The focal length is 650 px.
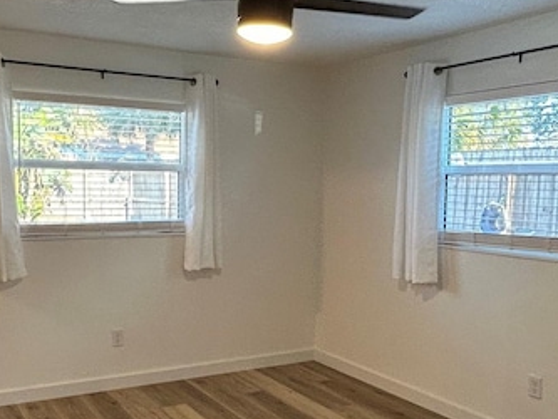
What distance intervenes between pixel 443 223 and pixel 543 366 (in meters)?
1.04

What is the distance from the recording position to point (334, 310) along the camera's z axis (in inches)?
198

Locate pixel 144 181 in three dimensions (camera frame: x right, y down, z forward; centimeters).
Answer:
(-92, -19, 445)

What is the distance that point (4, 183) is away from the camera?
3.81 metres

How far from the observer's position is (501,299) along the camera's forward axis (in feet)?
12.2

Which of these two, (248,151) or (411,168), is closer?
(411,168)

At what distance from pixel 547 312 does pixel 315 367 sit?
2034mm

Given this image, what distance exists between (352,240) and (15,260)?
235 cm

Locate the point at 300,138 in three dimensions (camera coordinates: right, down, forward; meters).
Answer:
(0.16, -0.54, 5.05)

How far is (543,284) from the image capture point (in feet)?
11.4

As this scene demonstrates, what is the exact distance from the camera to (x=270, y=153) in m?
4.93

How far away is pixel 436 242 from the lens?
4.05m

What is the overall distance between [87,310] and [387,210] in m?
2.15

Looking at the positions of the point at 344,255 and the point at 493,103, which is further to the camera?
the point at 344,255

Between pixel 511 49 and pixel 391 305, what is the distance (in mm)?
1818

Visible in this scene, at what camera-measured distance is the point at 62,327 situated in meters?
4.19

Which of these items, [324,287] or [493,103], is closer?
[493,103]

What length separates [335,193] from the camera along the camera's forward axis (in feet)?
16.5

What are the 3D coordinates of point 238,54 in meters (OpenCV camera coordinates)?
(-0.29, -1.09, 4.64)

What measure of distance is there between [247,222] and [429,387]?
1.74 metres

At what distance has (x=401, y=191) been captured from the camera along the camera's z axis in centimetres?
418
